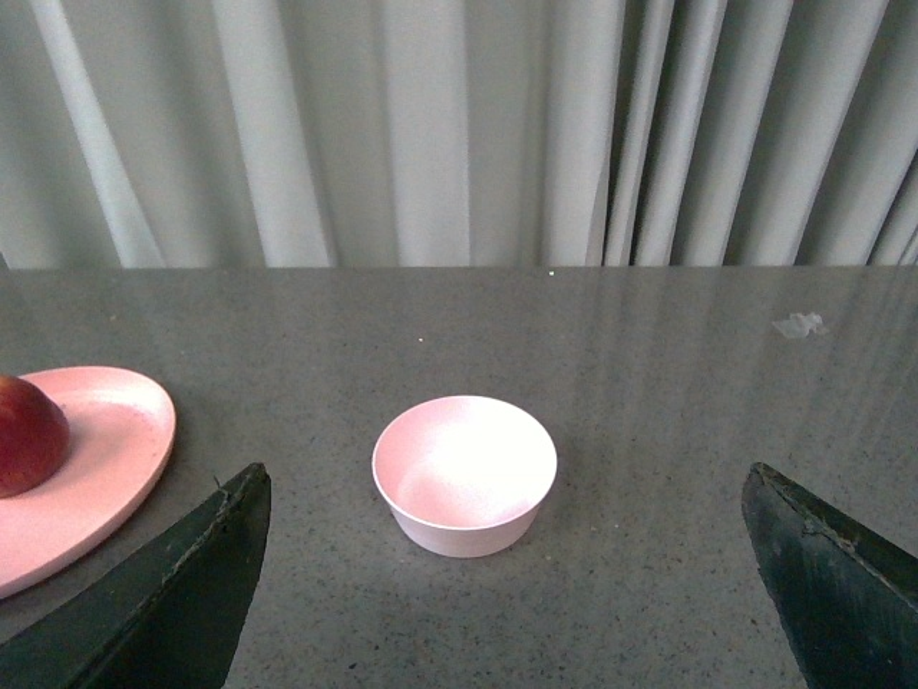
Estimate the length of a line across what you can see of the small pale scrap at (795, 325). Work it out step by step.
Real size ≈ 5.6 cm
Edge pixels: (772, 325), (824, 325)
Size in pixels = 824 − 772 = 52 px
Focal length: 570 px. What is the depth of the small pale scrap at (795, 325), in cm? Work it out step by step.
Depth = focal length × real size / size in pixels = 570 × 5.6 / 52 = 61.4 cm
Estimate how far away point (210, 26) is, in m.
0.593
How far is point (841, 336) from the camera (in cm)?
58.8
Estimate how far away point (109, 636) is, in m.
0.061
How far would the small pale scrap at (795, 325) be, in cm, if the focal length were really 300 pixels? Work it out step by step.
Depth = focal length × real size / size in pixels = 300 × 5.6 / 52 = 32.3 cm
